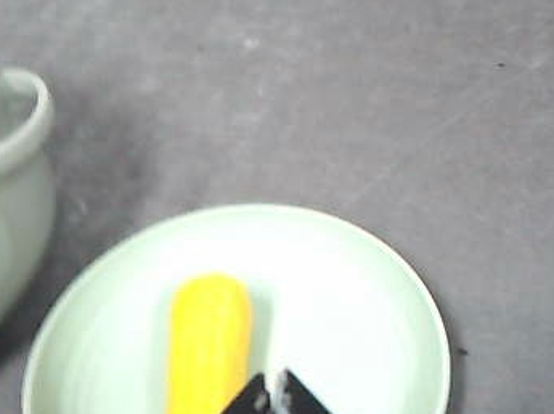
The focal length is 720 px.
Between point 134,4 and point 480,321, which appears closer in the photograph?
point 480,321

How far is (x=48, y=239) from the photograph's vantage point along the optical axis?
0.402 meters

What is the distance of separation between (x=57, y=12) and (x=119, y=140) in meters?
0.193

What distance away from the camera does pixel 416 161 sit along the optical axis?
46.3 cm

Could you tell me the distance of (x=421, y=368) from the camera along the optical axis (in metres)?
0.341

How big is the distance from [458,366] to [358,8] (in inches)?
13.25

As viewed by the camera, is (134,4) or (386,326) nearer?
(386,326)

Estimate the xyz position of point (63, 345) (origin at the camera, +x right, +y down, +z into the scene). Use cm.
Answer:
(-10.9, 7.1, 36.5)

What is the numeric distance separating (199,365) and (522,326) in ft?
0.548

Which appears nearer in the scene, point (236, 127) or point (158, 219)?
point (158, 219)

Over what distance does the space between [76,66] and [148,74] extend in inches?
2.43

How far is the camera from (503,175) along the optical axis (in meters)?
0.446

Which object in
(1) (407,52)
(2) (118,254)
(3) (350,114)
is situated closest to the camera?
(2) (118,254)

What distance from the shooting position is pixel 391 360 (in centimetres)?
35.4

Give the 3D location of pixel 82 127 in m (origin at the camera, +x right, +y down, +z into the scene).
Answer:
(-0.138, -0.056, 0.519)

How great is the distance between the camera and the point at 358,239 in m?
0.388

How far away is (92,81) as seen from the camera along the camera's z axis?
0.559 metres

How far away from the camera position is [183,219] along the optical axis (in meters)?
0.410

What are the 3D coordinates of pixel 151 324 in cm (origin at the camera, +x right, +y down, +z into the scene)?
(-6.7, 6.3, 38.5)

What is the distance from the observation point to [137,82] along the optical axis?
0.552 metres

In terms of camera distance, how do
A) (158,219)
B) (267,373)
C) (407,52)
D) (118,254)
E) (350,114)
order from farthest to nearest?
(407,52)
(350,114)
(158,219)
(118,254)
(267,373)

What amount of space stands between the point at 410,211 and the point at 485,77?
0.140 meters
